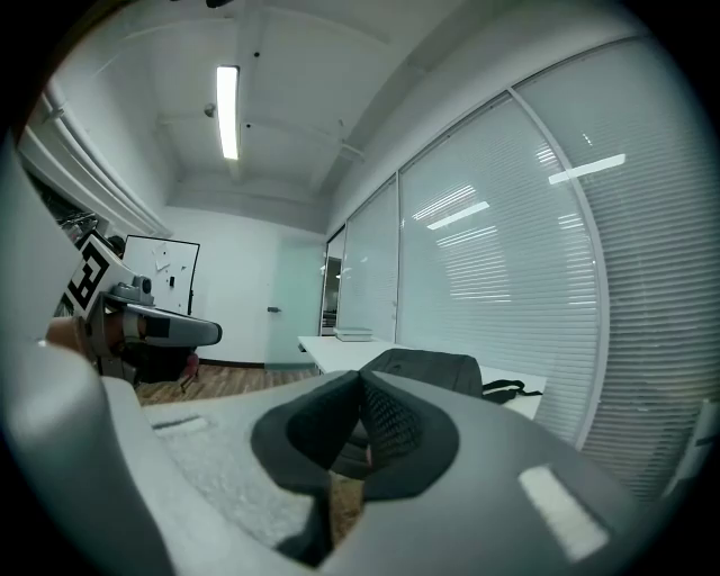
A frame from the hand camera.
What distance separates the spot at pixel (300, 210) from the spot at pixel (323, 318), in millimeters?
2061 millimeters or so.
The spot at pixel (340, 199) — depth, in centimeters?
Looks like 269.8 centimeters.
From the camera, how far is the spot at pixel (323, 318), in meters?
Close to 2.909 meters.
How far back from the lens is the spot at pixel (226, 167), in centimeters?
219.3 centimeters or so.
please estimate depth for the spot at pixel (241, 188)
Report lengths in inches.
It's about 97.1 inches away.
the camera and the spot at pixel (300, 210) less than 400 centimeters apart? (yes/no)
yes
